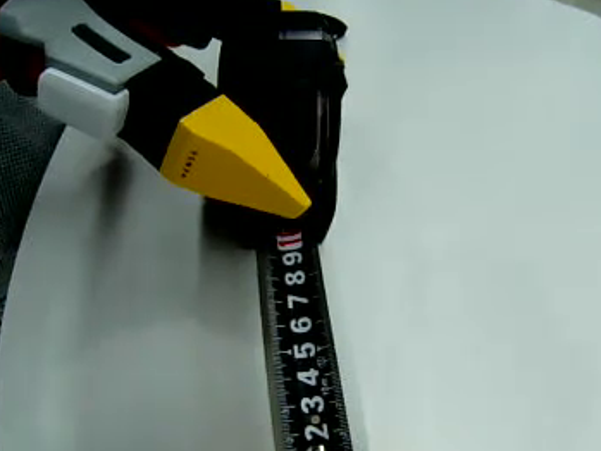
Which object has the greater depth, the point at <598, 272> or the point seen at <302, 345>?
The point at <598, 272>
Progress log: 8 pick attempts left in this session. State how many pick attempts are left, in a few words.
8 pick attempts
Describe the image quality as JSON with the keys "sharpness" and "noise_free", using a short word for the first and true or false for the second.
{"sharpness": "soft", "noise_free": false}
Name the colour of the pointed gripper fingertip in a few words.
Yellow, slightly orange
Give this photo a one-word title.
Measuring
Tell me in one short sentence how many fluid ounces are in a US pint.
A US pint contains 16 US fluid ounces.
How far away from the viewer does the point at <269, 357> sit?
Roughly 12.5 cm
